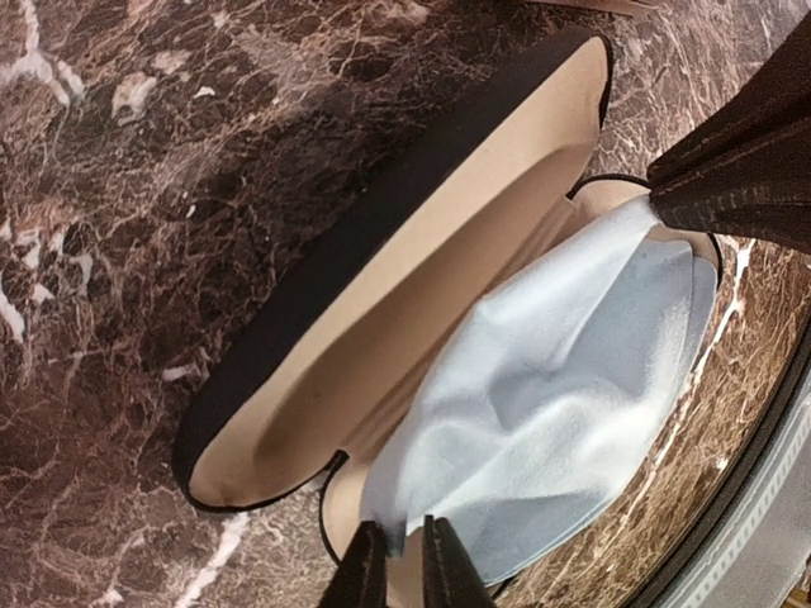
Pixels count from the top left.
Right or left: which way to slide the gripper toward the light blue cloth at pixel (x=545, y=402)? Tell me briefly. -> The light blue cloth? right.
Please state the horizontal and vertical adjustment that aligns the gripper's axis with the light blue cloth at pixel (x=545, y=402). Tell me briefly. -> Move 3.3 cm right and 2.6 cm up.
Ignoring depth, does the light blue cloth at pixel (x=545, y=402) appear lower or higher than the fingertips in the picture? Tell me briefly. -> In the picture, the light blue cloth at pixel (x=545, y=402) appears higher than the fingertips.
